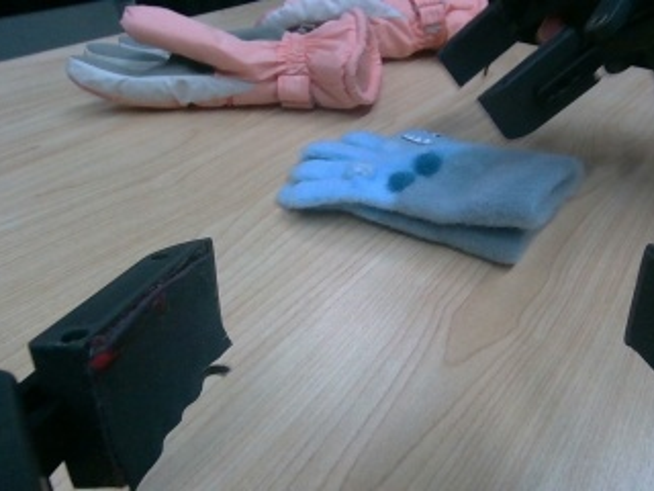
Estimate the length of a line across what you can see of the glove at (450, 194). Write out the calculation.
True size ≈ 12.8 cm
Edge pixels: (295, 167), (553, 213)
Size in pixels = √((553 - 295)² + (213 - 167)²) = 262 px
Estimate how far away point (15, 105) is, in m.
0.320
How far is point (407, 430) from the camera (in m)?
0.138
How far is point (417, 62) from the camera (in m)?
0.397
